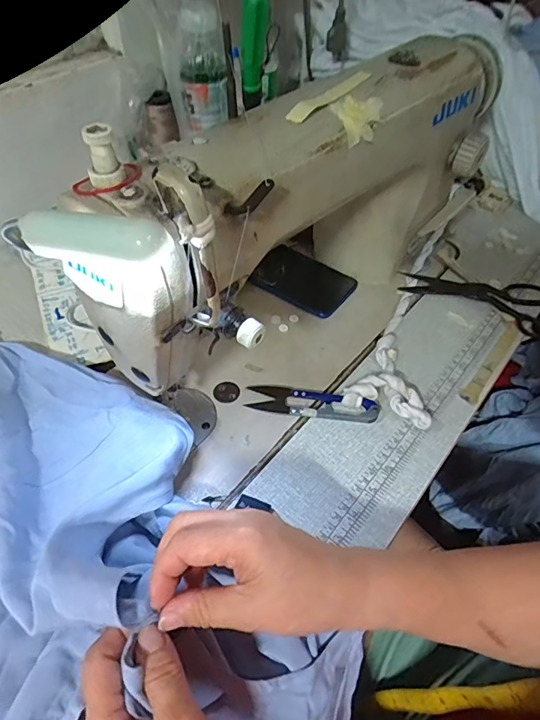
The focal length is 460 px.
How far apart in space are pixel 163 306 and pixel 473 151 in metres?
0.382

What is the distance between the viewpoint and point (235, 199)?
0.884 ft

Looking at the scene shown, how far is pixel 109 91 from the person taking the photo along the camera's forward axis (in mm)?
562

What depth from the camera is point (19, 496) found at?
0.339 metres

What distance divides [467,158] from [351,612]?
1.426 ft

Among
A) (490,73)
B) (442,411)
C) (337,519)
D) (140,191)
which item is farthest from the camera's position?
(490,73)

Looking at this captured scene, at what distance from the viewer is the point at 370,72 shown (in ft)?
1.233

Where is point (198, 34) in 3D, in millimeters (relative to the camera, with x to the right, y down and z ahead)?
(-78, -355, 505)

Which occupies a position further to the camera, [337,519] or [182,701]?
[337,519]

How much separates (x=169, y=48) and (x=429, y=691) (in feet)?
2.246

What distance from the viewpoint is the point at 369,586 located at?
0.267 metres

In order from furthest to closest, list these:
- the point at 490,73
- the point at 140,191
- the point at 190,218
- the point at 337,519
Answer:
the point at 490,73 → the point at 337,519 → the point at 140,191 → the point at 190,218

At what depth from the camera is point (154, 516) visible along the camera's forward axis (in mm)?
335

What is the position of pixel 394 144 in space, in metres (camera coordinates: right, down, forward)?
(0.103, -0.179, 0.384)

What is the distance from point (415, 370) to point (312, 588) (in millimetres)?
267

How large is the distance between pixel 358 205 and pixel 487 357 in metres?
0.205

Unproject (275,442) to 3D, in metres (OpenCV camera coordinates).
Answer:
(0.005, 0.072, 0.404)

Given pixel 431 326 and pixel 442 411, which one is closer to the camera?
pixel 442 411

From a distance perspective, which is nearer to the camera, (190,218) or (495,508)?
(190,218)

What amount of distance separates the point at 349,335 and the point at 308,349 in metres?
0.049

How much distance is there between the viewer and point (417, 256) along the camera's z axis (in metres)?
0.562

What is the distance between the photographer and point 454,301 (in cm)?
52.9

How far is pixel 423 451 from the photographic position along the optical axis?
0.404 m
